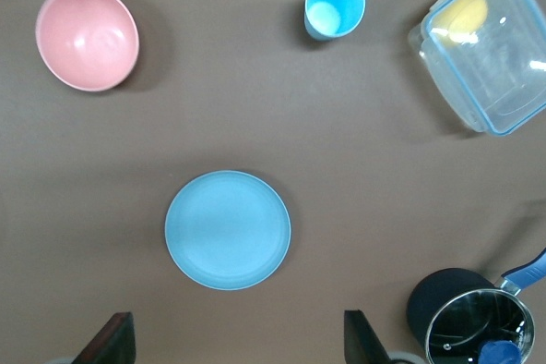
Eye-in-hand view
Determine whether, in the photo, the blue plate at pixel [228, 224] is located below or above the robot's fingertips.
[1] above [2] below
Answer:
1
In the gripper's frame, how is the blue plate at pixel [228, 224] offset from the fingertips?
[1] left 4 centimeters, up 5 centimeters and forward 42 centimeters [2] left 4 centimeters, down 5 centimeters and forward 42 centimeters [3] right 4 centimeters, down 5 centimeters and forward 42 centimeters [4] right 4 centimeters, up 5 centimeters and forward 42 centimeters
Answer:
2
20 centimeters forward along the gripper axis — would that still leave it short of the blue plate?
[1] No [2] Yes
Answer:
2
